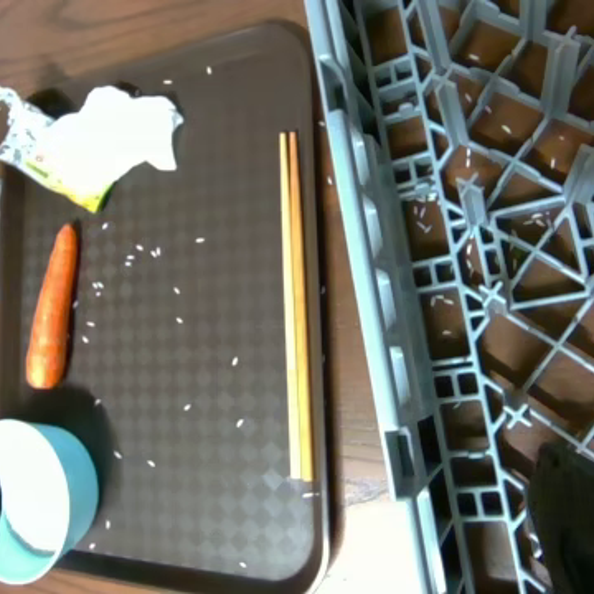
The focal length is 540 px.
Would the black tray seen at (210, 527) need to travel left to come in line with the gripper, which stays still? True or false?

false

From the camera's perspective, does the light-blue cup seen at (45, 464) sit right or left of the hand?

left

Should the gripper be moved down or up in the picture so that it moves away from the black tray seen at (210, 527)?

up

